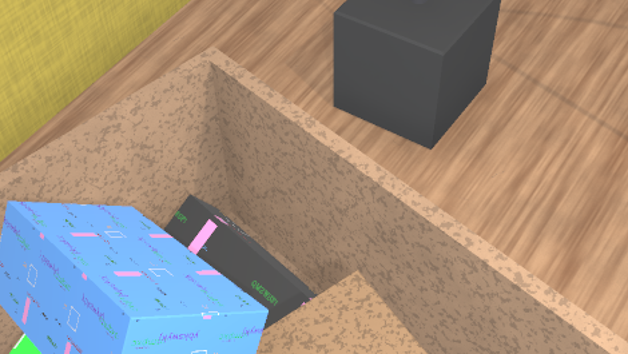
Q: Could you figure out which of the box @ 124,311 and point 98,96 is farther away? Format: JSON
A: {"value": "point 98,96"}
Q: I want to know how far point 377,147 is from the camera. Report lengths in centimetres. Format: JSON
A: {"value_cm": 79.1}
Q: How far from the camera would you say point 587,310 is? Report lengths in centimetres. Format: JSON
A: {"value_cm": 66.9}
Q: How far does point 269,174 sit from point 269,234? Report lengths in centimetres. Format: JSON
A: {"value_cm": 7.8}
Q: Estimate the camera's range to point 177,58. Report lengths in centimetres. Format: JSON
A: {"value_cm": 88.3}
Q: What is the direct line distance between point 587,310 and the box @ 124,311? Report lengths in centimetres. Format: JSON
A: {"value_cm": 39.9}
